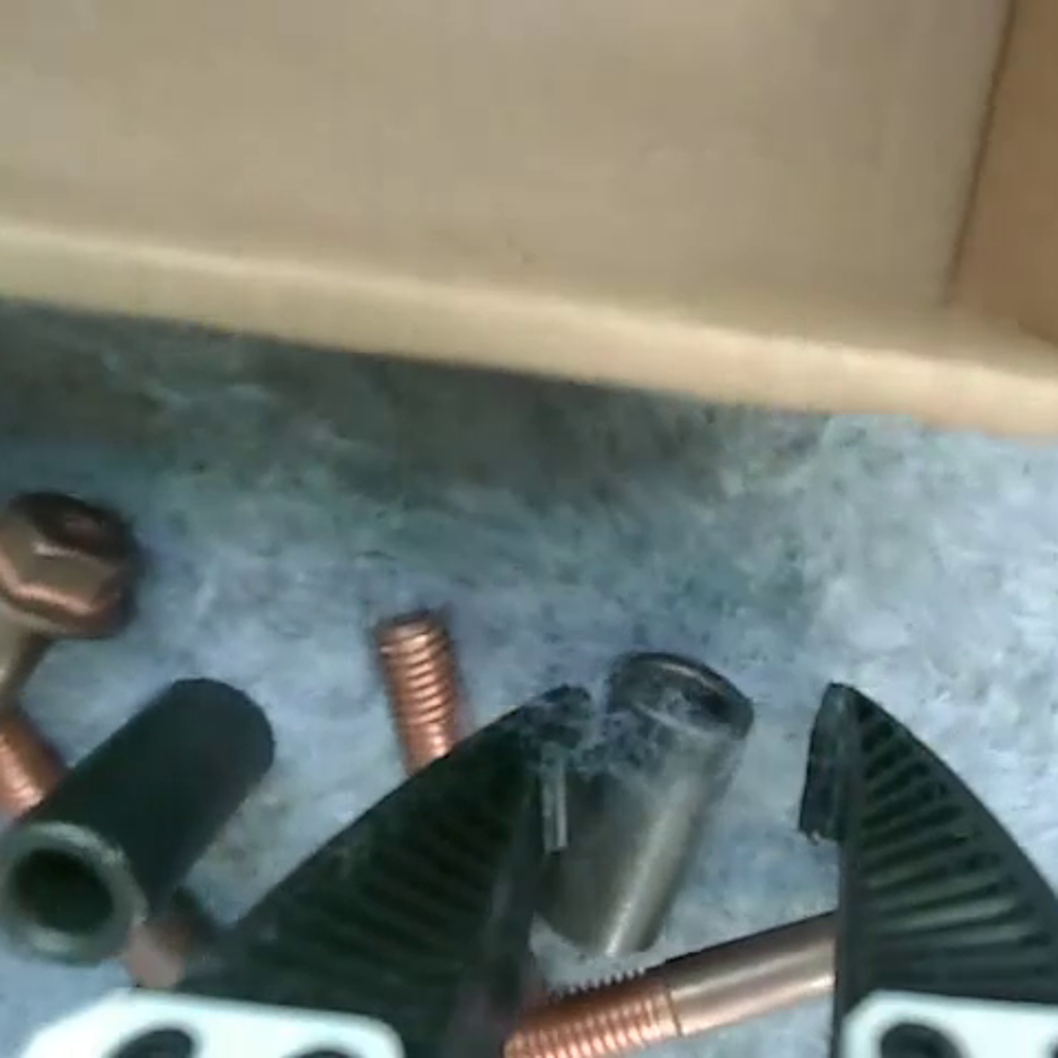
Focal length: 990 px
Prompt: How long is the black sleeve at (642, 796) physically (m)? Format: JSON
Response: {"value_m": 0.037}

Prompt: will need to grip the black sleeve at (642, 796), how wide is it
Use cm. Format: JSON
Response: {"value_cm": 1.7}

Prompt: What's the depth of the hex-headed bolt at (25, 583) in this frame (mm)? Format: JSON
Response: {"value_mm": 112}

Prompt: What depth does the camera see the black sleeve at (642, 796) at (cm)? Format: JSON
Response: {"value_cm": 11.1}

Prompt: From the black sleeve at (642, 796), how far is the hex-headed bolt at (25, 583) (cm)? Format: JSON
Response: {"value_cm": 7.3}

